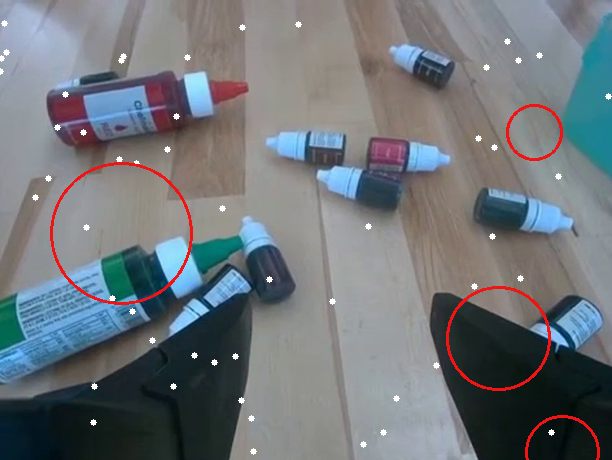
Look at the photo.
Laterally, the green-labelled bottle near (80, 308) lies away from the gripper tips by 10.4 centimeters left.
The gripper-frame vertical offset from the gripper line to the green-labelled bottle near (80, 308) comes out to 3.5 centimeters down.
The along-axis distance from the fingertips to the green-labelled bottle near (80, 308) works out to 5.9 centimeters.
